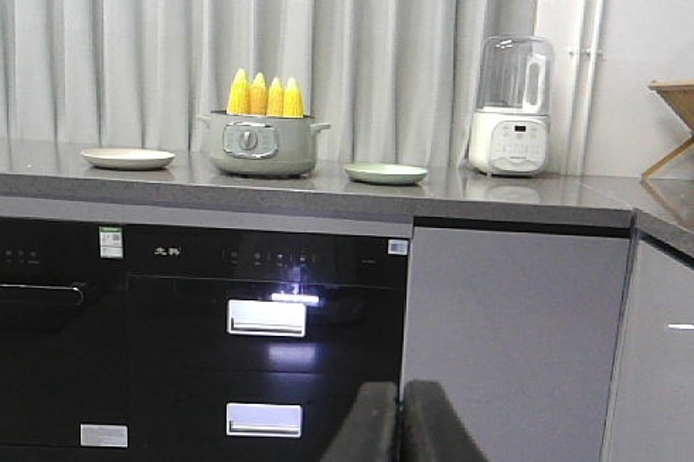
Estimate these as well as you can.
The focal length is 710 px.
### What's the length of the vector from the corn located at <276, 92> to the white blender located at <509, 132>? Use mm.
about 596 mm

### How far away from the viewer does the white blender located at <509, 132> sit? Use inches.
about 72.3 in

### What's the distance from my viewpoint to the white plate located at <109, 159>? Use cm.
about 152.2 cm

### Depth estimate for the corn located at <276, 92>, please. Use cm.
about 168.2 cm

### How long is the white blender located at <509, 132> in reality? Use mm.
about 352 mm

